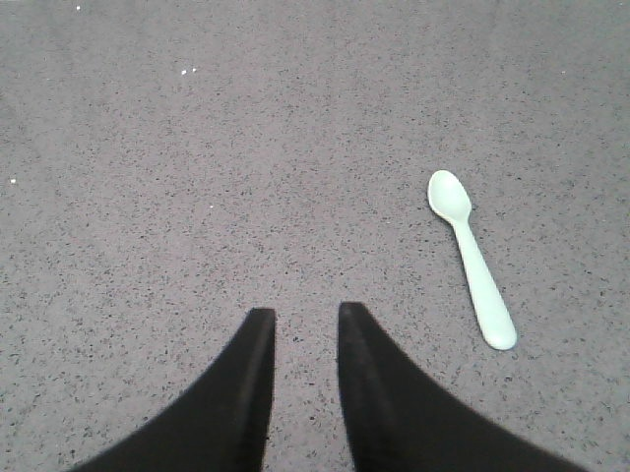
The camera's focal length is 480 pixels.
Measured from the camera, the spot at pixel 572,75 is 534mm away.
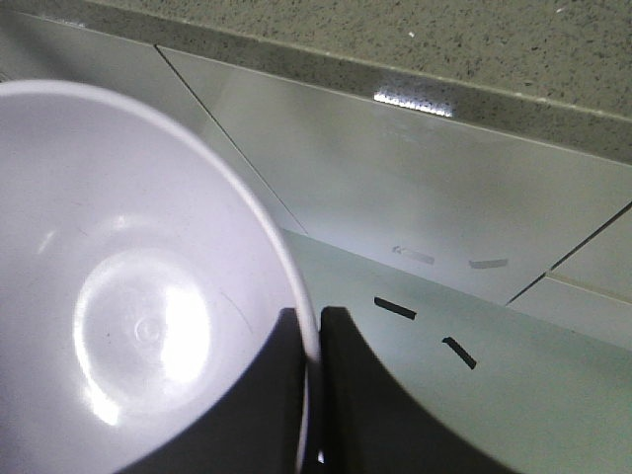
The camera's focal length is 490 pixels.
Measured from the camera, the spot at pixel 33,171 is 138mm away.
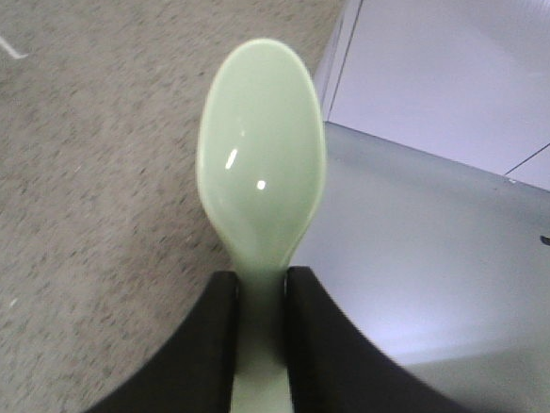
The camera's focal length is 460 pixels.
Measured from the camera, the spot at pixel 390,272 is 280mm away.
